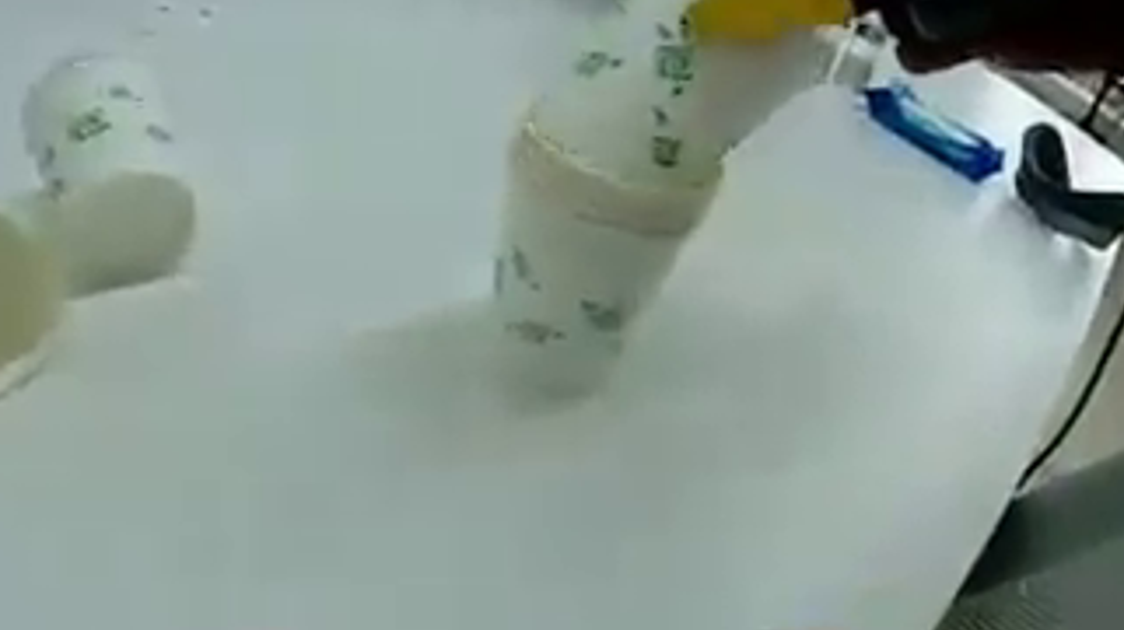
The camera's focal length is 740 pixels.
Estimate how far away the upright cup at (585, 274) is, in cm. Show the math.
True span ≈ 5.9 cm
Edge pixels: (498, 252), (658, 293)
Apparent span = sqrt((658 - 498)^2 + (293 - 252)^2) = 165 px
Distance = focal length * true span / apparent span = 740 * 5.9 / 165 = 26.5 cm
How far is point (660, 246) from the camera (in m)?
0.25
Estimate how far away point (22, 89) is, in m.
0.37
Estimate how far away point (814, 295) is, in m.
0.41
